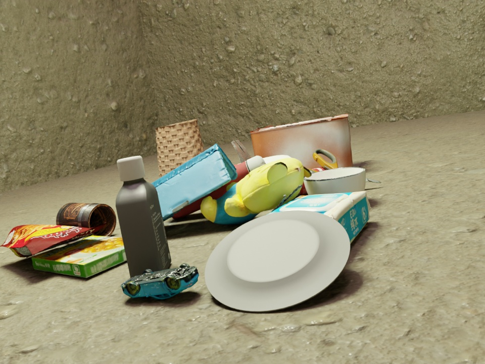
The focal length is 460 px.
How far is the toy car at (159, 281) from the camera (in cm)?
58.3
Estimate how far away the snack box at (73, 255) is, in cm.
81.0
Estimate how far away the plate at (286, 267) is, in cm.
55.6
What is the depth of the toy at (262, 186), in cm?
84.8
